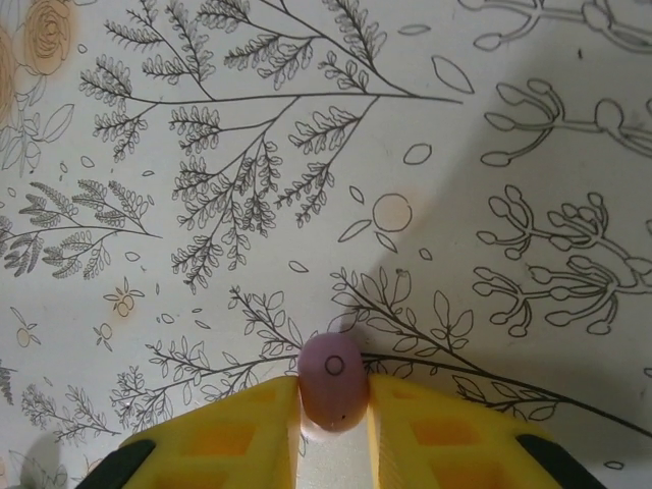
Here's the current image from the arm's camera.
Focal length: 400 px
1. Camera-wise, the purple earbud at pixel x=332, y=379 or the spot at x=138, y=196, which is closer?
the purple earbud at pixel x=332, y=379
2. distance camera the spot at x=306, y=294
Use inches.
~4.0 inches
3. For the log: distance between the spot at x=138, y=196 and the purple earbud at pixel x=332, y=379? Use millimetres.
~83 millimetres
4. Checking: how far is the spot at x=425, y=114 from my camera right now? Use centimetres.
~8.5 centimetres
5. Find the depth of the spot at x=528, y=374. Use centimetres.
~8.0 centimetres
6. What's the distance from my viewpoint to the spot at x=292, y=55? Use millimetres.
~97 millimetres
